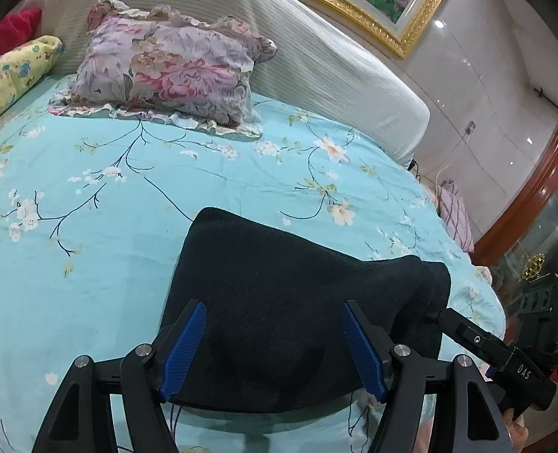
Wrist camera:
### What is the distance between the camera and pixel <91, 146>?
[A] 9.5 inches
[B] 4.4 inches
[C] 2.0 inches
A

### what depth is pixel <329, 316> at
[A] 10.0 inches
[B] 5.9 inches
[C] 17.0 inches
B

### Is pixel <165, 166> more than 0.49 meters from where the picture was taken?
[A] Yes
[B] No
B

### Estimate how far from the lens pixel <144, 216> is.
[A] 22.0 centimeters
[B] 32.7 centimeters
A

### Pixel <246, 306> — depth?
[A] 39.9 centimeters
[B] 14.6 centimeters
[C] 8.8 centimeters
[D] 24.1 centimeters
B

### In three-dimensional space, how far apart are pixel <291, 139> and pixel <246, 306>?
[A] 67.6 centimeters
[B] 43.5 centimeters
B

